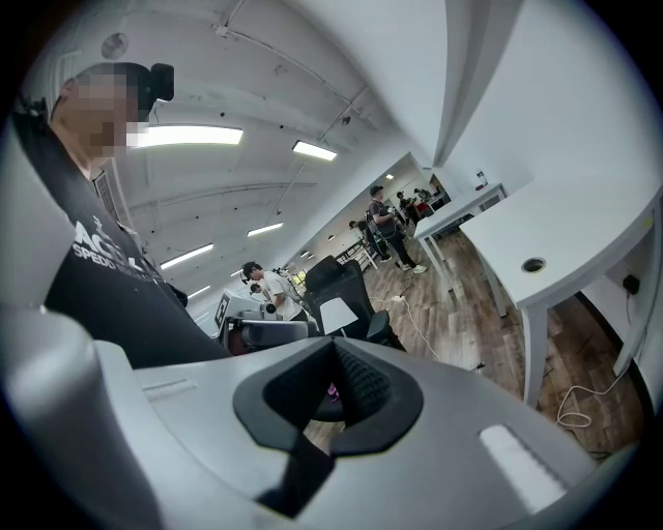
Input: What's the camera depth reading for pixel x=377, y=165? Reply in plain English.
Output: Along the camera's viewing axis, pixel x=377, y=165 is 3.58 metres out.
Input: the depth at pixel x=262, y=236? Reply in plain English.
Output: Pixel x=262, y=236 appears at a camera distance of 5.22 metres.
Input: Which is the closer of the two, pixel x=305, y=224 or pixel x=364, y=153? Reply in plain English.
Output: Measured from the camera, the closer of pixel x=305, y=224 and pixel x=364, y=153 is pixel x=364, y=153.
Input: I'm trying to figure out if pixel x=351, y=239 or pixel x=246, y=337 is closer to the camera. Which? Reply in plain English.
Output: Between pixel x=351, y=239 and pixel x=246, y=337, the one closer to the camera is pixel x=246, y=337.
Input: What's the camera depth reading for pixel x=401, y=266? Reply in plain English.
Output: Pixel x=401, y=266 lies at roughly 3.13 metres from the camera.
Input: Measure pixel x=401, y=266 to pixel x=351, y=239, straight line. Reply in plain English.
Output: The vector from pixel x=401, y=266 to pixel x=351, y=239 has a length of 2.09 metres.
